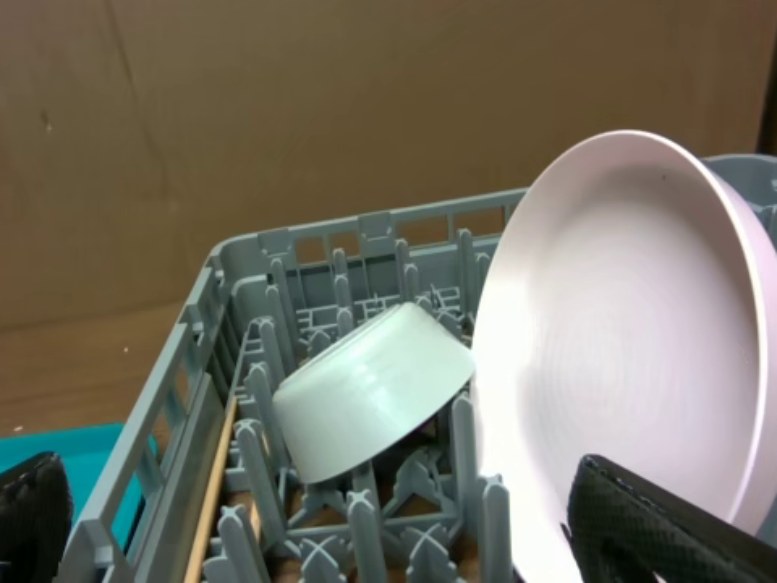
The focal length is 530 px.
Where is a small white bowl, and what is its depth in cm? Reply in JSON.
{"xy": [366, 391], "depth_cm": 23.8}
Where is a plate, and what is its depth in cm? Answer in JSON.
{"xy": [636, 357], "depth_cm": 21.0}
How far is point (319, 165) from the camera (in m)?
0.571
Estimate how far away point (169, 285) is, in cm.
62.9
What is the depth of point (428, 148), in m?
0.565
